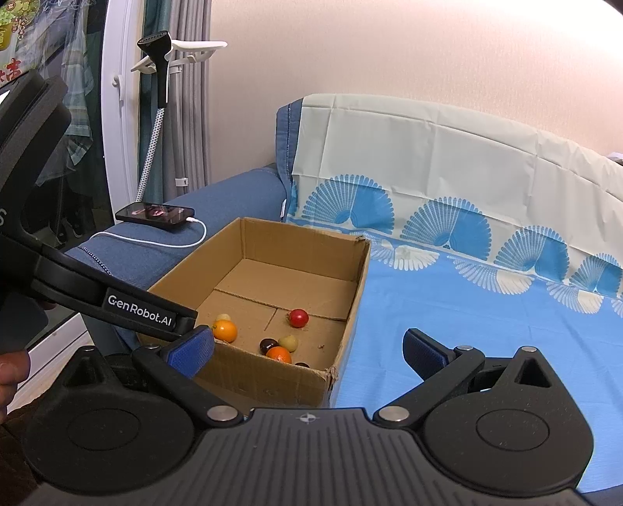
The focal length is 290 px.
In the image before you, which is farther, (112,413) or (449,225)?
(449,225)

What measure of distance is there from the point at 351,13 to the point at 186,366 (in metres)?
1.103

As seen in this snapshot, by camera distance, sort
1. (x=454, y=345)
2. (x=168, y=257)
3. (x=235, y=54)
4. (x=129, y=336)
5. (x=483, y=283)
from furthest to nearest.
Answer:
(x=235, y=54) > (x=483, y=283) > (x=454, y=345) > (x=168, y=257) > (x=129, y=336)

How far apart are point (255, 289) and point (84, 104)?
134.8 centimetres

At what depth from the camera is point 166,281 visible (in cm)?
40.5

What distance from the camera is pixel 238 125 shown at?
1.076 m

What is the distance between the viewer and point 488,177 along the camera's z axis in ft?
2.240

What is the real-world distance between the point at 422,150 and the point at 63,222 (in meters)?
1.737

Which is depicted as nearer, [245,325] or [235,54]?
[245,325]

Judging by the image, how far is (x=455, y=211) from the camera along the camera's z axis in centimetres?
73.9

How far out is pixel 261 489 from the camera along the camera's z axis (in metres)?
0.036

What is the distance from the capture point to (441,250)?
2.563 feet

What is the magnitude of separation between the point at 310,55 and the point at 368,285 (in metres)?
0.821

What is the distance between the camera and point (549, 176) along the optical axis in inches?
23.88

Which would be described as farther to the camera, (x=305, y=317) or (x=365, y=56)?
(x=365, y=56)

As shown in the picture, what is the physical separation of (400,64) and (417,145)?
1.068ft

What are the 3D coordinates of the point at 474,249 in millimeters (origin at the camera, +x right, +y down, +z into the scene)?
(480, -31, 748)

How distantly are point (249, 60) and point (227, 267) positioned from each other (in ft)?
2.839

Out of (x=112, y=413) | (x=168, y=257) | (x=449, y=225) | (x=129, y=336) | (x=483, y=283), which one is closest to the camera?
(x=112, y=413)

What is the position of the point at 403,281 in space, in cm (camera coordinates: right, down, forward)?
(22.2, 5.0, 66.2)

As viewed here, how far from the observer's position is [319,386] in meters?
0.284

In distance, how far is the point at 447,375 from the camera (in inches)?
2.83

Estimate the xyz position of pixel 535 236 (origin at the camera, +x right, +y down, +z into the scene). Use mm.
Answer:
(666, -72, 666)
